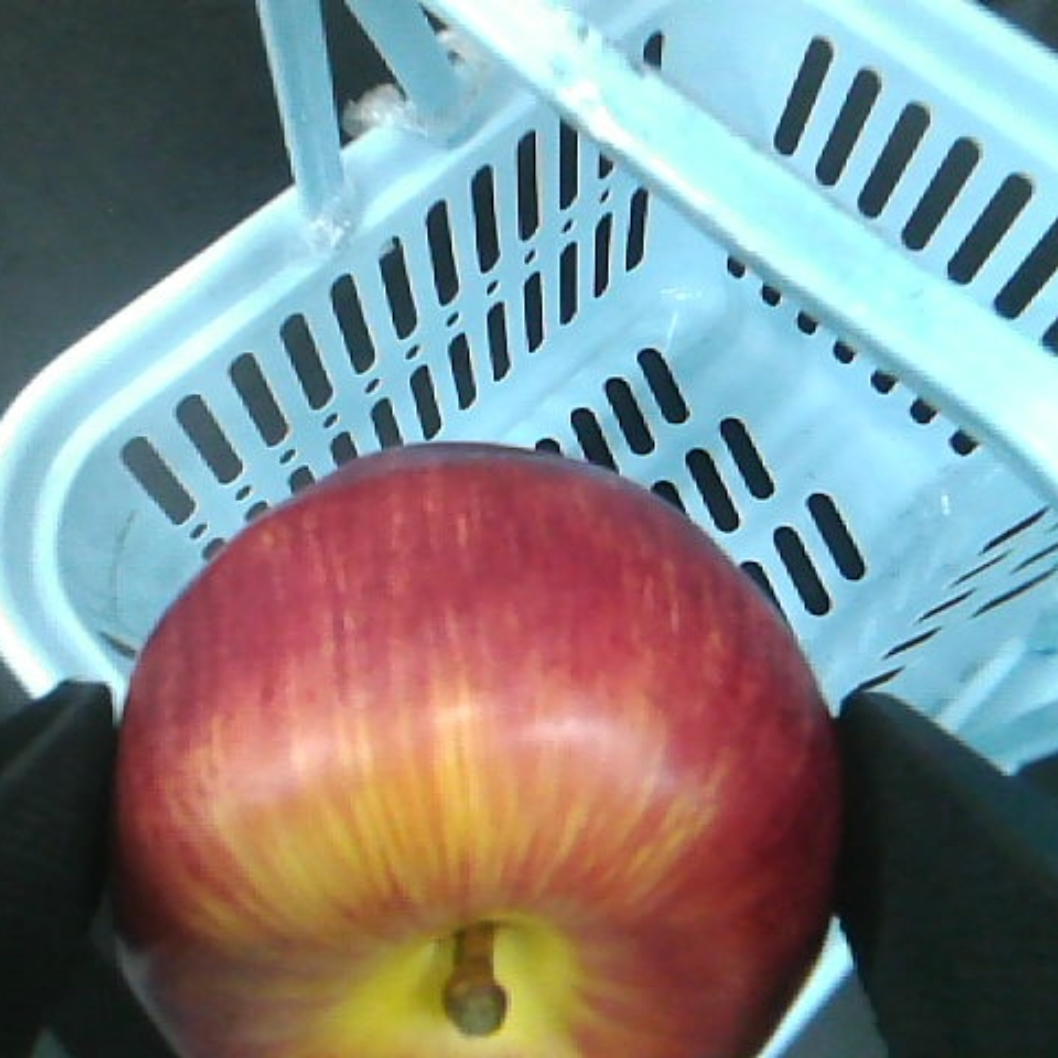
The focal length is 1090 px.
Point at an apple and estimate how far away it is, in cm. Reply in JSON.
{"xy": [479, 776], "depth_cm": 9.9}
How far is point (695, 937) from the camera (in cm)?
10.6
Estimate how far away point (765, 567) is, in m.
0.393
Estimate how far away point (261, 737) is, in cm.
10.2
